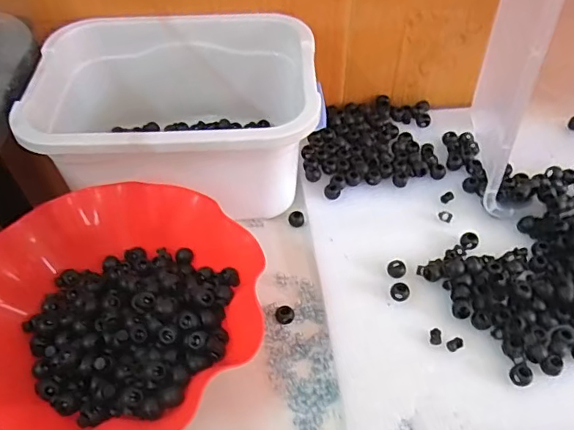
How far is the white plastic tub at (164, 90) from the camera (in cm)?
48.1
